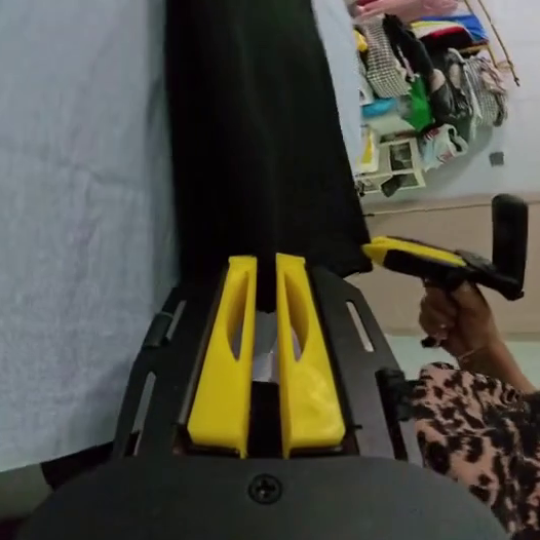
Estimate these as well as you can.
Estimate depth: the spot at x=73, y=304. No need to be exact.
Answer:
Around 12 cm.
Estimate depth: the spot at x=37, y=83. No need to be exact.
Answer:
Around 9 cm.
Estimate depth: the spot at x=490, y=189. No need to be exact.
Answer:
Around 186 cm.
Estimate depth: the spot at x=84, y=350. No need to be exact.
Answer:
Around 12 cm.
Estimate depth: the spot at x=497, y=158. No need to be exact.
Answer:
Around 176 cm.
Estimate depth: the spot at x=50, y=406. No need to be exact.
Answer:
Around 10 cm.
